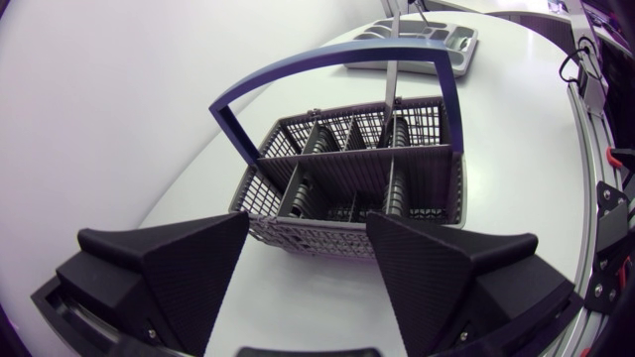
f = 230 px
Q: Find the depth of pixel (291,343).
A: about 205 millimetres
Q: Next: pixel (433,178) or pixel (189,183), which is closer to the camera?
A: pixel (433,178)
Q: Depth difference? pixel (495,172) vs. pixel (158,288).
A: about 187 millimetres
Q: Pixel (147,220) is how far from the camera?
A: about 543 millimetres
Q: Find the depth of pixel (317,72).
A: about 663 millimetres
